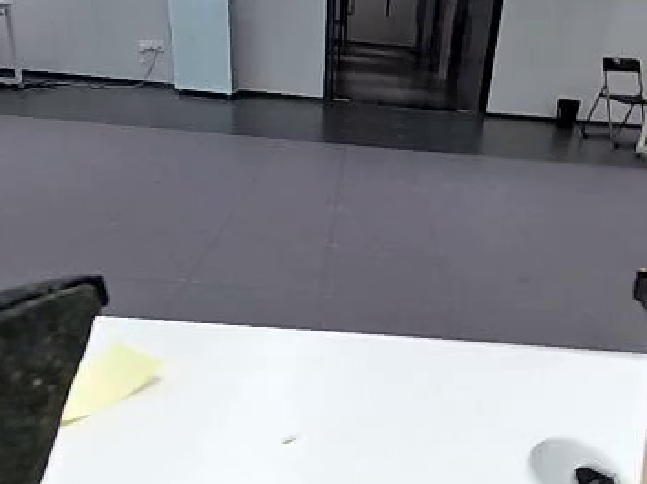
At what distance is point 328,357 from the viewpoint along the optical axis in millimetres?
451

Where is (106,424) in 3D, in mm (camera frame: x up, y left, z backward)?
(-115, 133, -363)

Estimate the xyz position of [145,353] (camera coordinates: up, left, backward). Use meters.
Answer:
(-0.085, 0.132, -0.436)

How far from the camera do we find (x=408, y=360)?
1.484ft

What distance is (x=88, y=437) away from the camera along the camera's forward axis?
1.153 feet

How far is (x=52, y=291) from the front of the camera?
0.09 meters

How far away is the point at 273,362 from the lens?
43.8cm

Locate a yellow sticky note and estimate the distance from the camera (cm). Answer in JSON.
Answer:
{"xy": [112, 378], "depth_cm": 40.6}

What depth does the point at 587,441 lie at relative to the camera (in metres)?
0.38

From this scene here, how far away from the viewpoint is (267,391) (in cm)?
40.7

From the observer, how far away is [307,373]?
42.9 centimetres

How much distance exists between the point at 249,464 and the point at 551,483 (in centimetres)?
19.4
